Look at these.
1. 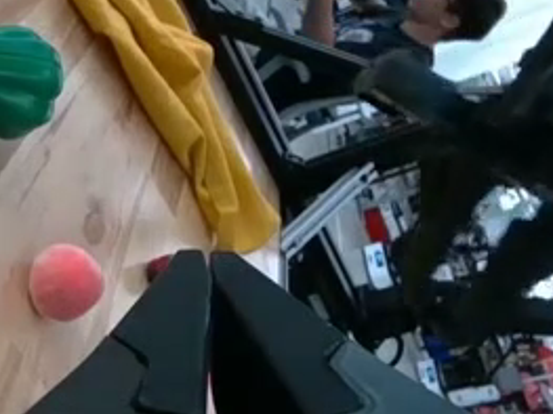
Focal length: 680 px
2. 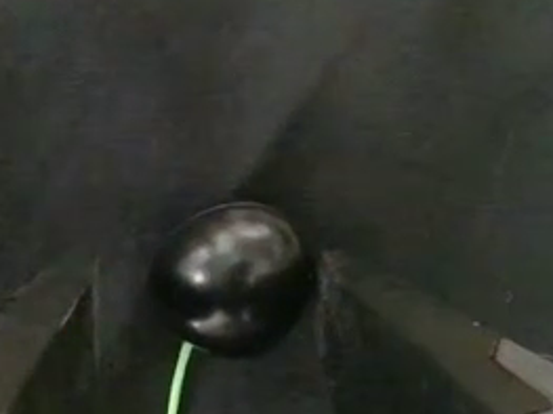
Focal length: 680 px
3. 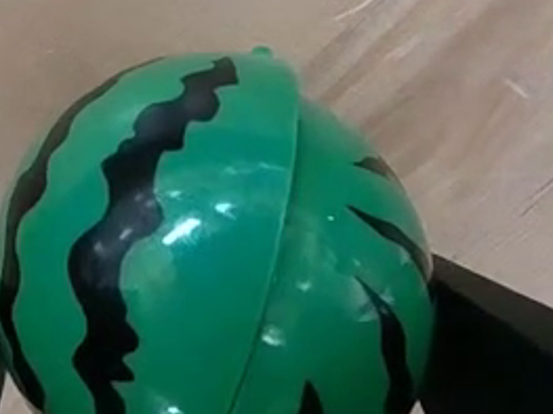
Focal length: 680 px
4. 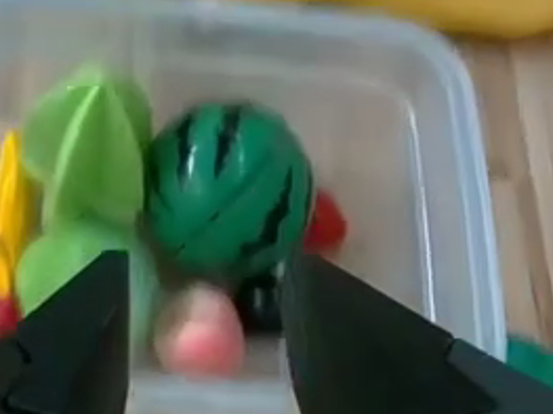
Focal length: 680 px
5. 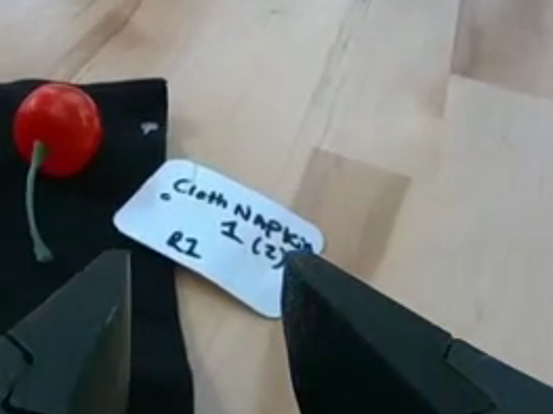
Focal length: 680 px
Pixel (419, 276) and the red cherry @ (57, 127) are 10.2 cm apart.
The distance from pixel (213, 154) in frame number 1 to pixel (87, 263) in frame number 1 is 26.3 cm.
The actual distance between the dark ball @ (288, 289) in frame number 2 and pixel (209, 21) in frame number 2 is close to 4.7 cm.
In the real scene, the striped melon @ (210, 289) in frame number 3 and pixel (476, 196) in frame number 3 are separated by 8.3 cm, point to point.
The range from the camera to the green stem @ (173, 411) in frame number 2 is 12.1 cm.
